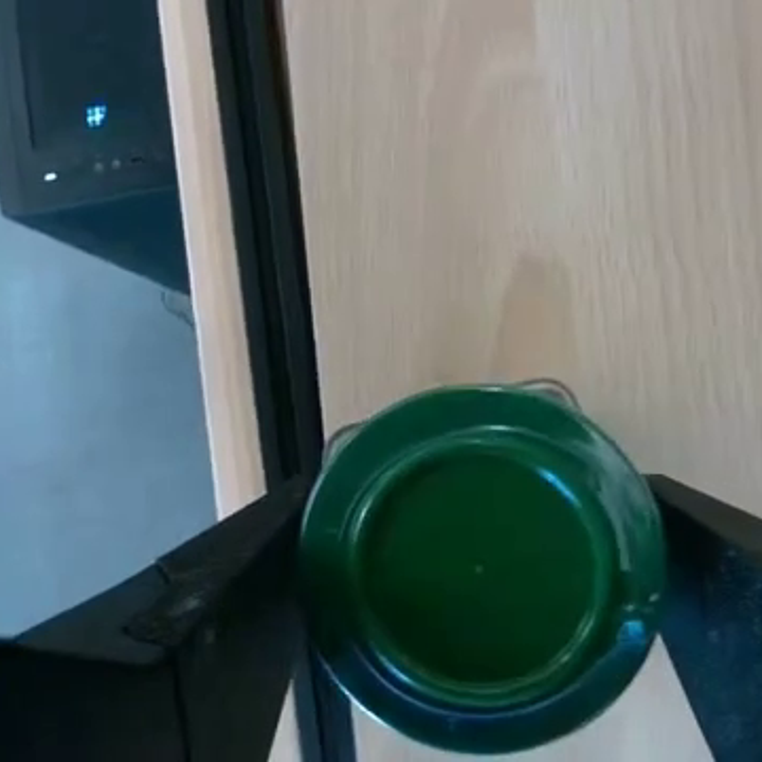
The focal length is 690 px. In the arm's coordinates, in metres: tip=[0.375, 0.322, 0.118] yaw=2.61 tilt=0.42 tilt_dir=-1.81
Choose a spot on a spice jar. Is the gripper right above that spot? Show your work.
Spice jar: at (481, 561)
Spot straight below the gripper: (481, 506)
Offset right in the image: about 0.002 m
Offset up in the image: about -0.003 m
Image right, in the arm's axes = (cos(yaw), sin(yaw)) = (cos(2.61), sin(2.61)) = (-0.862, 0.507)
Image up, in the arm's axes = (-sin(yaw), cos(yaw)) = (-0.507, -0.862)
Move = offset right * image right + offset up * image up = 0.002 * (-0.862, 0.507) + (-0.003) * (-0.507, -0.862) = (0.000, 0.004) m
Goal = tip + move = (0.375, 0.322) + (0.000, 0.004) = (0.375, 0.326) m
Distance to move = sqrt(0.000^2 + 0.004^2) = 0.004 m
Lined up (within 0.02 m)? 0.004 < 0.02, so yes
